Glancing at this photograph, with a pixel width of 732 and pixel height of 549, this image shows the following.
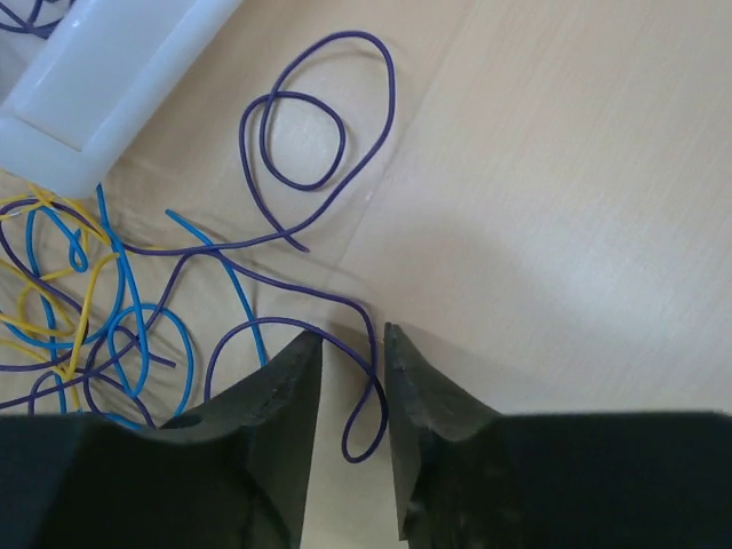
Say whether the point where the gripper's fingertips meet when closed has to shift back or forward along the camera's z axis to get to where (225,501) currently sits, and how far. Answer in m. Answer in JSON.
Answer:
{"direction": "back", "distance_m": 0.092}

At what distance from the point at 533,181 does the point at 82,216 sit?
159 millimetres

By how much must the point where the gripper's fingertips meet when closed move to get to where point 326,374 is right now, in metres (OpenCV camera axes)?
(-0.010, 0.016, 0.016)

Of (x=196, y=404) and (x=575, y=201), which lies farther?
(x=196, y=404)

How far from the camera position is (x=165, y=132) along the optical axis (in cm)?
16.0

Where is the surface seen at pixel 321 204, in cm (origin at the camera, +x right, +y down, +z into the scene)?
(-1.6, -2.6, 15.8)

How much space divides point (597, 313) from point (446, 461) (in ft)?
0.424

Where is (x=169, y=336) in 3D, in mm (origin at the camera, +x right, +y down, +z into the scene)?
(-75, 22, 169)

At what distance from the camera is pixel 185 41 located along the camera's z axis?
0.410 ft

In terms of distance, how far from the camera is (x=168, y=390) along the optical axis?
17.2cm

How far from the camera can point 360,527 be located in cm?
17.1

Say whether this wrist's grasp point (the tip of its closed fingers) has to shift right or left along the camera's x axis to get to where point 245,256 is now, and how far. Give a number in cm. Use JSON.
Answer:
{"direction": "left", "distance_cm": 3.9}

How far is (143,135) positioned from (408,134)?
9.5 cm

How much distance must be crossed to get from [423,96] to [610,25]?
0.063 m

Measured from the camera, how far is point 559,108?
14.7 cm

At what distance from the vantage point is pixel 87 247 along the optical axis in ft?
0.546

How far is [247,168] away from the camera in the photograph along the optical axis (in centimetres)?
15.7

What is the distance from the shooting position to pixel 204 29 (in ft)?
0.411

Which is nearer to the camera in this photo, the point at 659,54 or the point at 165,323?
the point at 659,54

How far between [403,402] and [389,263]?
7.8 cm

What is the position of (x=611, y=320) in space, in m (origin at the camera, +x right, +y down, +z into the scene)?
(0.083, 0.015, 0.153)

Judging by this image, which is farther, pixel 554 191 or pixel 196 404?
pixel 196 404

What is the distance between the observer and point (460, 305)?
0.517 ft

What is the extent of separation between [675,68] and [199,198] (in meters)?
0.165

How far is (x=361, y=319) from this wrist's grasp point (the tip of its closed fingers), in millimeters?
14
